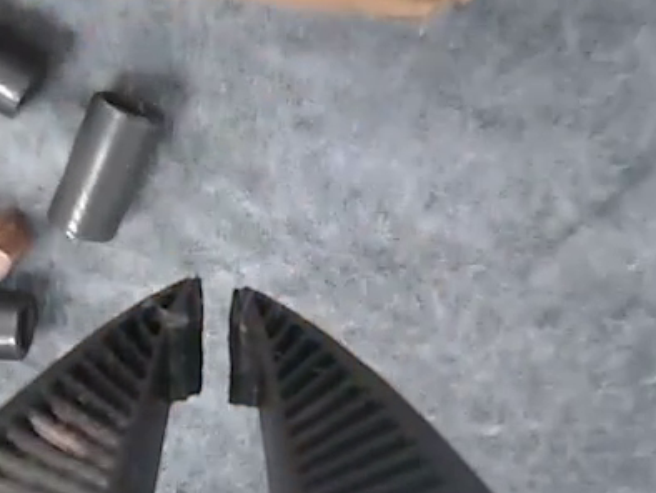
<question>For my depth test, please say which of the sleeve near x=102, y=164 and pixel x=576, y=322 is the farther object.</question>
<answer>pixel x=576, y=322</answer>
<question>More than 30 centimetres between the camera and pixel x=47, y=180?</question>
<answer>no</answer>
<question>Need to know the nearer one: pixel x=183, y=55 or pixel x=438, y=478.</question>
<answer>pixel x=438, y=478</answer>
